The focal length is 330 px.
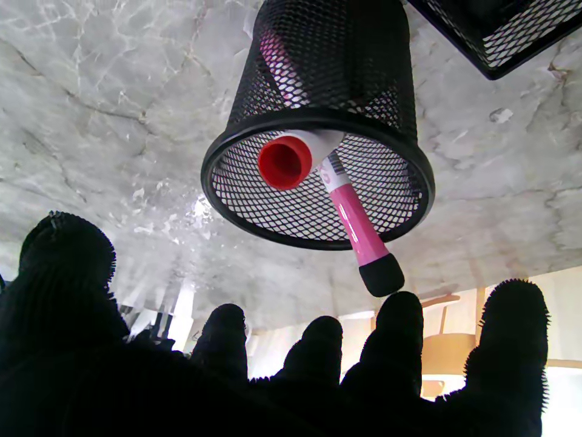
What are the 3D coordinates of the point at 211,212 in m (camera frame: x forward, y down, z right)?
(0.365, -0.006, -0.087)

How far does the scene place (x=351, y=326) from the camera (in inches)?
27.01

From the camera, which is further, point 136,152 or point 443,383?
point 443,383

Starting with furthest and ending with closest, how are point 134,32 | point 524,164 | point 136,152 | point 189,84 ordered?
point 136,152 → point 524,164 → point 189,84 → point 134,32

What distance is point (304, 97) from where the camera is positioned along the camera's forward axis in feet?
0.350

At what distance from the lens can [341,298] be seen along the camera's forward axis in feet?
1.947

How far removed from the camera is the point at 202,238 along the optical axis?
43.0cm

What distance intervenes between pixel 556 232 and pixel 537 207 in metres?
0.055

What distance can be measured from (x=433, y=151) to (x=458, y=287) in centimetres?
30.6

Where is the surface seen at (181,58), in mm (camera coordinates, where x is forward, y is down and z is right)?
(198, -94, -65)

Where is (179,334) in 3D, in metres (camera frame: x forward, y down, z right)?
(1.171, 0.411, -0.395)

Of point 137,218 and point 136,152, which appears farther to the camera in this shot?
point 137,218

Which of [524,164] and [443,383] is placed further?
[443,383]

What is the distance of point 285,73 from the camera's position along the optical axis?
0.378 ft

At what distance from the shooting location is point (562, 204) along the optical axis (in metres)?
0.271

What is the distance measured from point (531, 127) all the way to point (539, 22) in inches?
3.91

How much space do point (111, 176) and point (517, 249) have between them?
0.423 m

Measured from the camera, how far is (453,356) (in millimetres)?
435

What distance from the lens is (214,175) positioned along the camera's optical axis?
13.2 centimetres

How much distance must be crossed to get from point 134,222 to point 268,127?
1.193ft

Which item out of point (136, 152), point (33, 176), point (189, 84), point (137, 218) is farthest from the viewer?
point (137, 218)

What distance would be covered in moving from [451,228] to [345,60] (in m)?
0.265

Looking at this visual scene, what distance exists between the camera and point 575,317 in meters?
0.343
